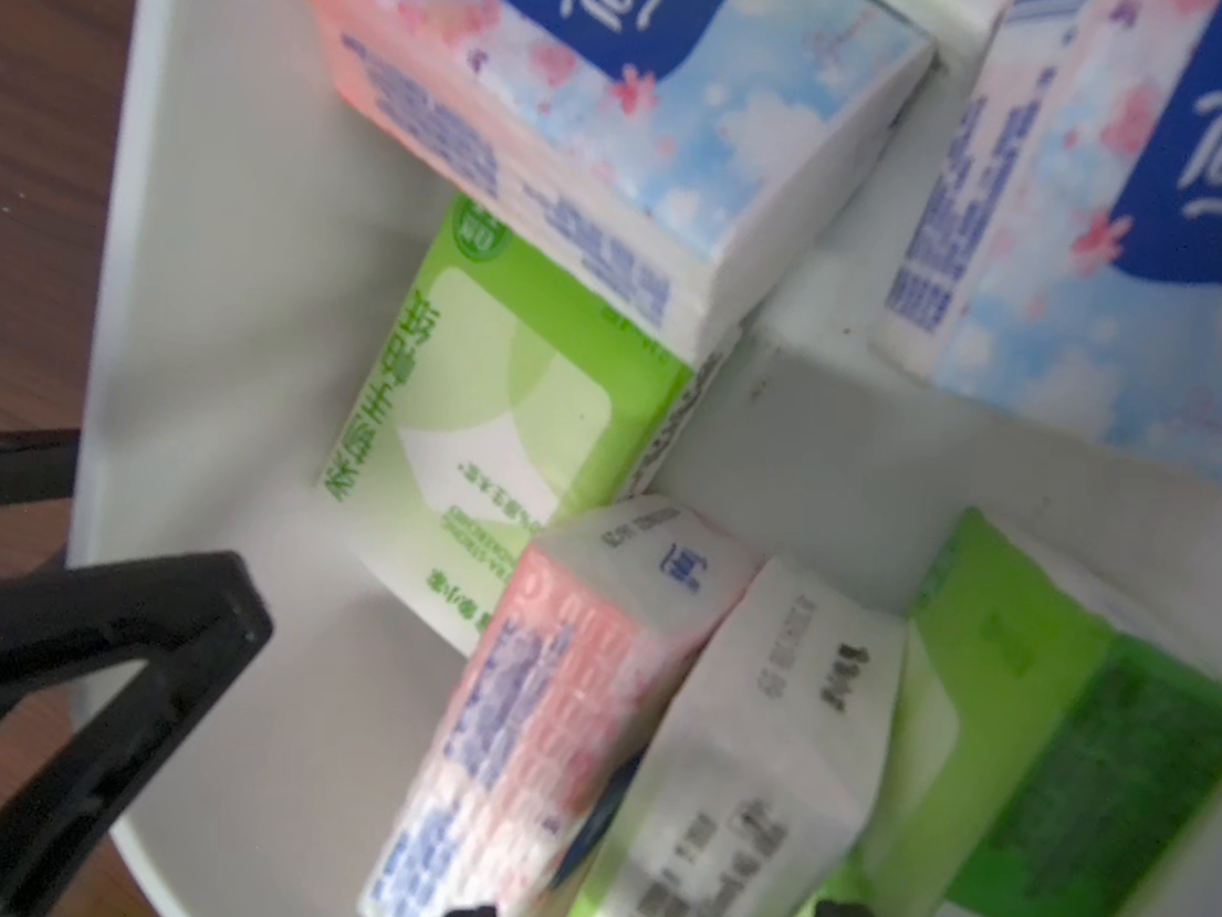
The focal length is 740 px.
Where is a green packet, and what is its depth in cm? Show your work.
Pixel: (519, 412)
Opposite edges: (370, 370), (604, 505)
Size in pixels = sqrt((604 - 370)^2 + (505 - 370)^2) = 270 px
Real size ≈ 5.2 cm
Depth = focal length * real size / size in pixels = 740 * 5.2 / 270 = 14.3 cm
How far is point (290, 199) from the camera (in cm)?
12.0
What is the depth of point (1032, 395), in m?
0.10
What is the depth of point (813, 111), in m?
0.10
